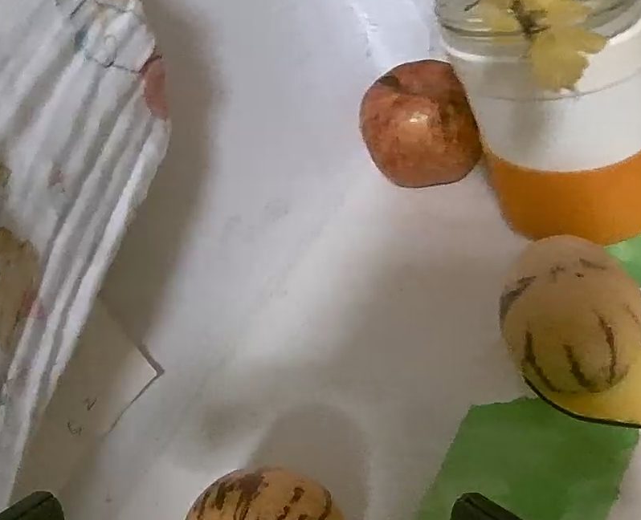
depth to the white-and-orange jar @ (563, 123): 19.2 centimetres
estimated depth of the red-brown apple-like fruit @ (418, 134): 27.4 centimetres
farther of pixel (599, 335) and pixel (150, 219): pixel (150, 219)
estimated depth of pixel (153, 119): 20.9 centimetres
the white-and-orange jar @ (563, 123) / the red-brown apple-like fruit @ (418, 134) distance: 9.0 centimetres
